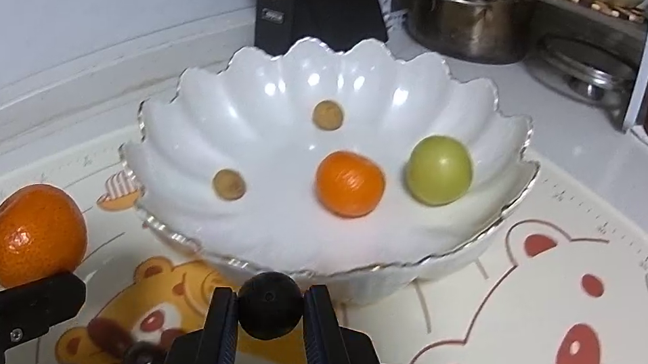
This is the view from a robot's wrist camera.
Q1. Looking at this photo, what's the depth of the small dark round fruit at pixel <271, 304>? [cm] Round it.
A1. Estimated at 12 cm.

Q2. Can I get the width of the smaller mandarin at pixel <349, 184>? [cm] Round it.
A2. Roughly 5 cm.

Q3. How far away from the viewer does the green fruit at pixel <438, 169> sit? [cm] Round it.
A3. Close to 26 cm.

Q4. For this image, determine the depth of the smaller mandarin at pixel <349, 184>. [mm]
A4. Estimated at 263 mm.

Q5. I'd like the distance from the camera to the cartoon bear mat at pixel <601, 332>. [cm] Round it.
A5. About 19 cm from the camera.

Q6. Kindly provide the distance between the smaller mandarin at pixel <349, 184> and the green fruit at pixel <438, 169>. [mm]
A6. 63 mm or so.

